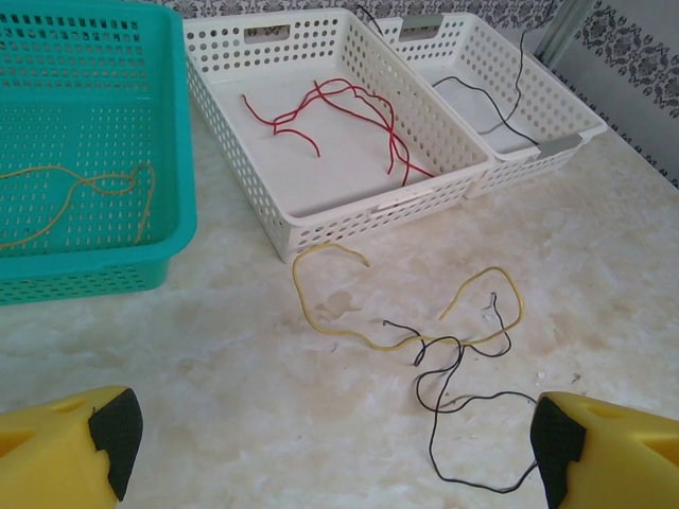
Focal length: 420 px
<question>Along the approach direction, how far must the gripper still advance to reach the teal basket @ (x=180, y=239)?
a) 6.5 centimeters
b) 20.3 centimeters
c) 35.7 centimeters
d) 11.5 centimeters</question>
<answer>b</answer>
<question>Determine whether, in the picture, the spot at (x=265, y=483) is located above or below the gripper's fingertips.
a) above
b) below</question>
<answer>b</answer>
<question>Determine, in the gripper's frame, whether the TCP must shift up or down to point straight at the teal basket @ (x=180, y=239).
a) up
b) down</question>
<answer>b</answer>
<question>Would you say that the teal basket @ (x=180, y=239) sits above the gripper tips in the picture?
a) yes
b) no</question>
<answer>a</answer>
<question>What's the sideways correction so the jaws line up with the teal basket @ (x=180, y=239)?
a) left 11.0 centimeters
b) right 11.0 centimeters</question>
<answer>a</answer>
